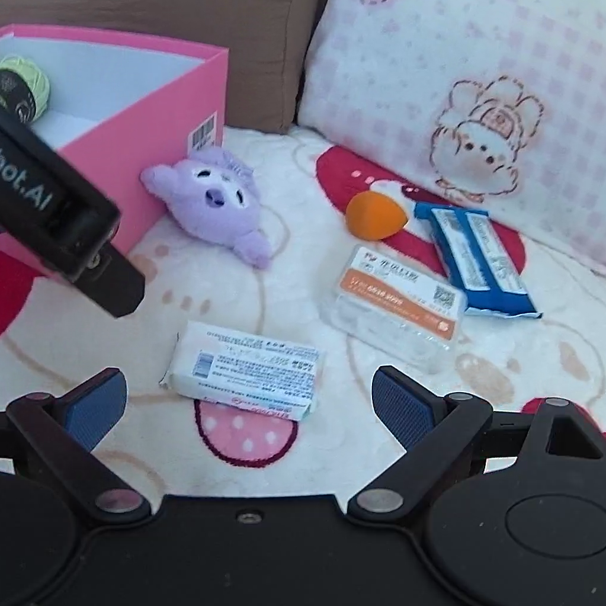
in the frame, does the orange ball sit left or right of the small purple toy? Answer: right
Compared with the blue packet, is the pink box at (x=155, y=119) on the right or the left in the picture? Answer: left
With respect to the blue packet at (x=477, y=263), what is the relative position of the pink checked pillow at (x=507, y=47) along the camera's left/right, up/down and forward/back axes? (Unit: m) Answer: right 0.052m / up 0.198m / back 0.009m
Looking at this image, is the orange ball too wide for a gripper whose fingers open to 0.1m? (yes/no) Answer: no
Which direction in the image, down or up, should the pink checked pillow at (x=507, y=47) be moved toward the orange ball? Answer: down
